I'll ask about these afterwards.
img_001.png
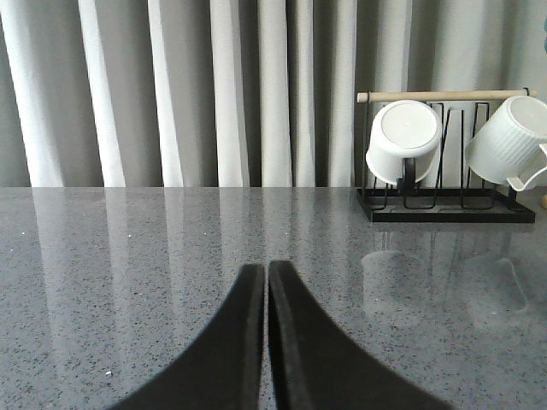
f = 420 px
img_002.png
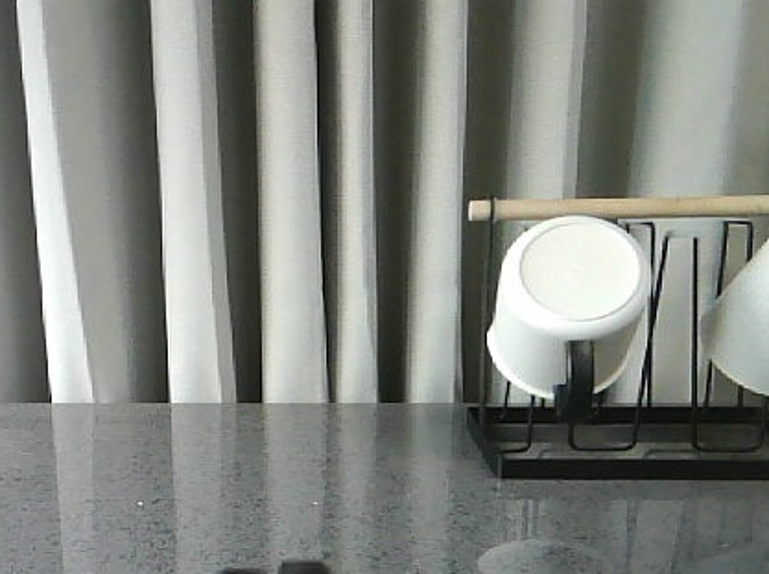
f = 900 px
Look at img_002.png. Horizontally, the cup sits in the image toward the right.
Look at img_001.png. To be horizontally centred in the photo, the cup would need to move left.
